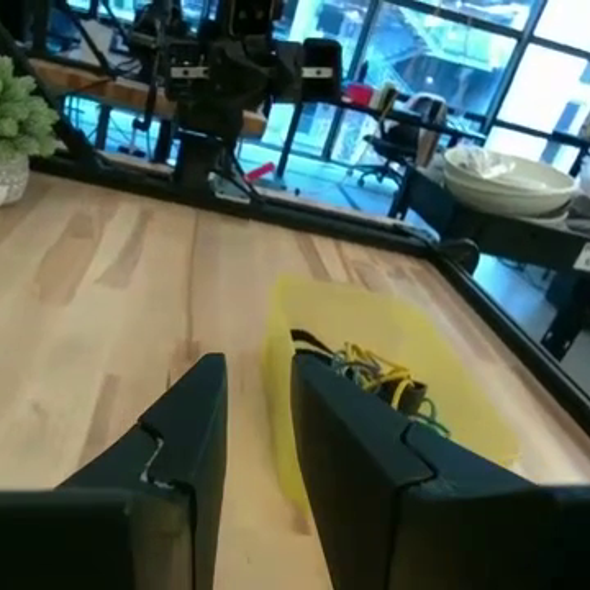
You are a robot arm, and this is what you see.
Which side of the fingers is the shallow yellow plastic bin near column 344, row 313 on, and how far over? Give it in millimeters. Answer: It's 91 millimeters to the right.
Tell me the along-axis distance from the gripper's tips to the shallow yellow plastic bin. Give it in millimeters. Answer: Still 308 millimeters.
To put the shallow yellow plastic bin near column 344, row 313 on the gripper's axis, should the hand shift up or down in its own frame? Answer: Move the gripper down.
